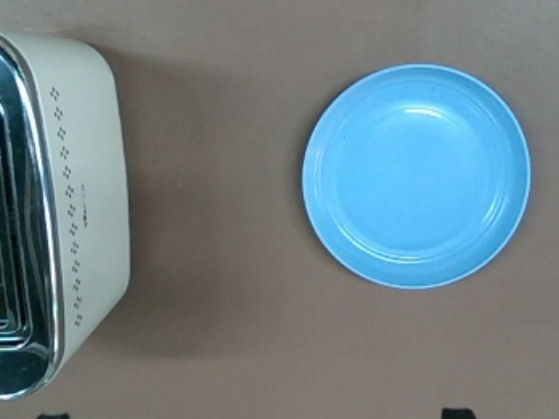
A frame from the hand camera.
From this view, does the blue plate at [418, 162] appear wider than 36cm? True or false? false
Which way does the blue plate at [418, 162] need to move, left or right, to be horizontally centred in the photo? left
